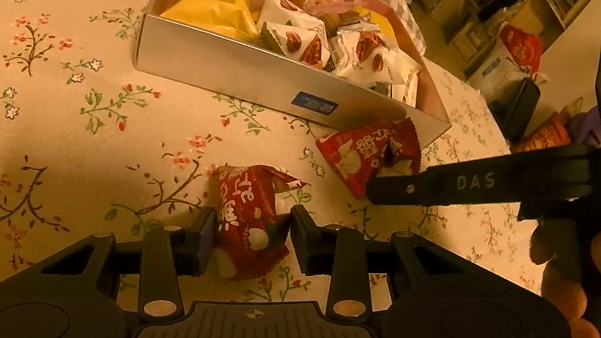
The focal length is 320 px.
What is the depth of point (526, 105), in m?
1.16
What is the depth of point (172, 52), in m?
0.19
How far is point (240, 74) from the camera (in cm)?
19.9
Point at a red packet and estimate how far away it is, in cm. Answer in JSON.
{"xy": [251, 234], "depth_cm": 12.8}
